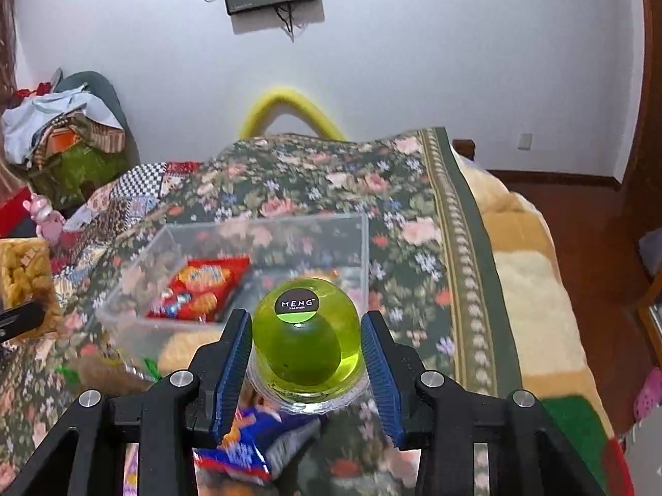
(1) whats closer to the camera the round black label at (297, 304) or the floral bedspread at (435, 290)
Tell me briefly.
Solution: the round black label
